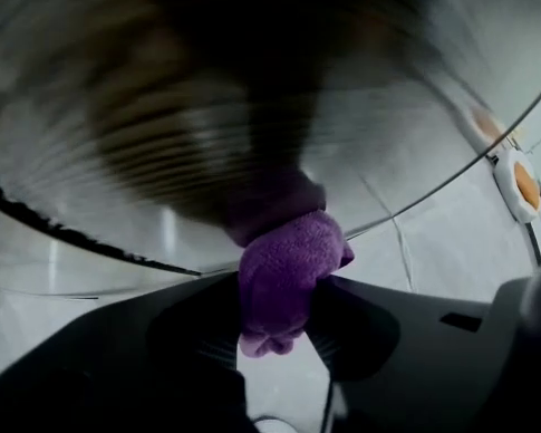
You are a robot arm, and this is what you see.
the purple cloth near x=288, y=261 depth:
3.1 in
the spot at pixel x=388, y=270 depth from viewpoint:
19.3 in
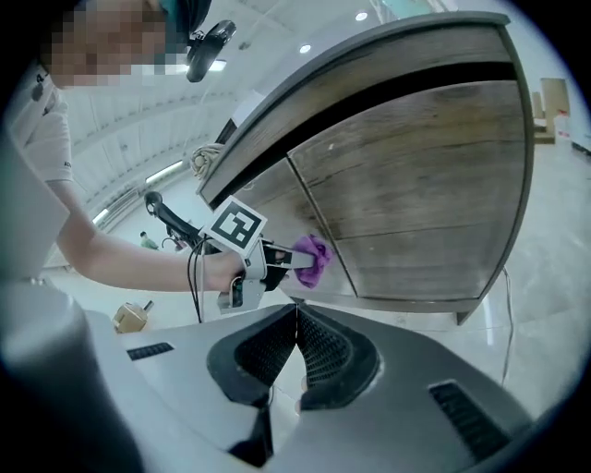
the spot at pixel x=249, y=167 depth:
9.4 in
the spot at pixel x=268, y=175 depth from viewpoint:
9.3 in
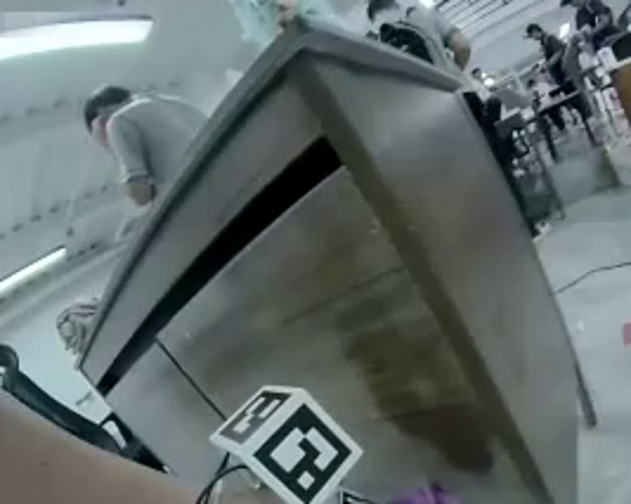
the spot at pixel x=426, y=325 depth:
9.9 in
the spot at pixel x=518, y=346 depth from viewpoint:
12.1 in
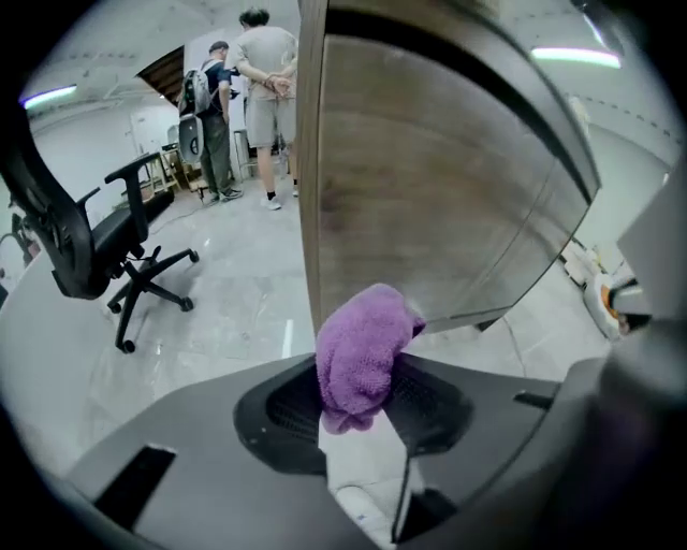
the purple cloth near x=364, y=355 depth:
2.8 in
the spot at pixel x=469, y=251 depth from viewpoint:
9.5 in
